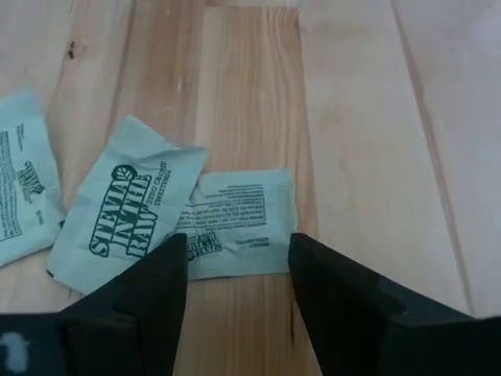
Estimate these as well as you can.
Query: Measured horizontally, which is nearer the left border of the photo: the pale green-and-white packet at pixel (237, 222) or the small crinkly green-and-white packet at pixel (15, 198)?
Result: the small crinkly green-and-white packet
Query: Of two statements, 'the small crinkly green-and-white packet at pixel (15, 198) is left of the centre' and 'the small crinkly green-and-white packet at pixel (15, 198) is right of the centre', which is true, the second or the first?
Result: the first
